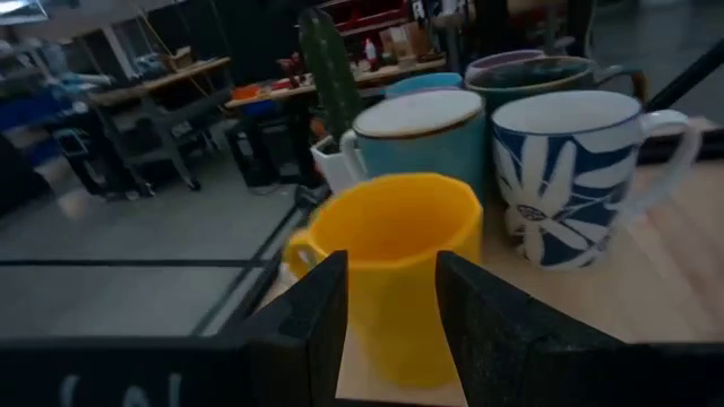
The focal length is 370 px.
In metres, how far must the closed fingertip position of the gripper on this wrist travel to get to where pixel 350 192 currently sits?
0.115

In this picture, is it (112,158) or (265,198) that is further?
(112,158)

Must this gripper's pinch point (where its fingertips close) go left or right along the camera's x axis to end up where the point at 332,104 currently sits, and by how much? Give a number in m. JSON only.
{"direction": "left", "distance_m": 0.063}

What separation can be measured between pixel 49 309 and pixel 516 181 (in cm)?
298.1

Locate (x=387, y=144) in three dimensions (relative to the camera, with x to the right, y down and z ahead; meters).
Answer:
(0.015, -0.040, 0.235)

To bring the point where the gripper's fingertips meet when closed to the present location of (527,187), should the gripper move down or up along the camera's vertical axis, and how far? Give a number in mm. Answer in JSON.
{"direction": "up", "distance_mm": 31}

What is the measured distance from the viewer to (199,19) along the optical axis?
421.7cm

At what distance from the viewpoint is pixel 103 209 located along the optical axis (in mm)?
3622

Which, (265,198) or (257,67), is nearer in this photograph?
(265,198)

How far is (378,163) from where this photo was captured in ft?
0.819

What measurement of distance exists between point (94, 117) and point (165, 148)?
26.80 inches

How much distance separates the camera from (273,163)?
3.204 metres

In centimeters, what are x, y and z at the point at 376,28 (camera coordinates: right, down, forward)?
(10.6, -163.5, 334.9)

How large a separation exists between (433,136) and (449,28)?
2.586 metres

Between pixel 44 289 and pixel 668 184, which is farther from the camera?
pixel 44 289

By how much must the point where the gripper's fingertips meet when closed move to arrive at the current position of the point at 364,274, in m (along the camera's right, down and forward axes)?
(-0.010, 0.010, 0.051)

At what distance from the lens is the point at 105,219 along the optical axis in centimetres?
336.8

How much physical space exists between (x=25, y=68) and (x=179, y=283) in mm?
4033

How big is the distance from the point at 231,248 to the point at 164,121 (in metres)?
1.727

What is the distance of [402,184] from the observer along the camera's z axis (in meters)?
0.224

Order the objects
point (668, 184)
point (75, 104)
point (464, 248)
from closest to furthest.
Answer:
point (464, 248) → point (668, 184) → point (75, 104)

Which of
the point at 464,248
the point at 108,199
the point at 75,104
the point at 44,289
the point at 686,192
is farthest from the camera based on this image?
the point at 108,199

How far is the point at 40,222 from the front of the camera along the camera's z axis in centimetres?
371.7

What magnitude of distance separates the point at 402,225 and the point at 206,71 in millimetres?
4169

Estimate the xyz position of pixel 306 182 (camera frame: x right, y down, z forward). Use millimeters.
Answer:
(-495, -204, 3099)

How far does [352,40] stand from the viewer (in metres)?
3.372

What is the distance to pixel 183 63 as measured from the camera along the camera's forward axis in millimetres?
3878
